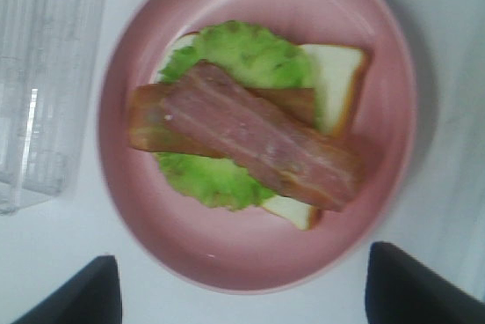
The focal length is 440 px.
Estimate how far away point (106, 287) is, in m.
0.11
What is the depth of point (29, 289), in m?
0.38
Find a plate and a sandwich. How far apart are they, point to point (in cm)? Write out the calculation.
Plate: at (217, 261), depth ≈ 29.1 cm
Sandwich: at (252, 128), depth ≈ 25.5 cm
Difference in the image plane ≈ 8.8 cm
Depth difference = 29.1 - 25.5 = 3.6 cm
Straight-line distance = sqrt(difference in the image plane^2 + depth difference^2) = sqrt(8.8^2 + 3.6^2) = 9.5 cm
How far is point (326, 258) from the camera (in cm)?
25.6
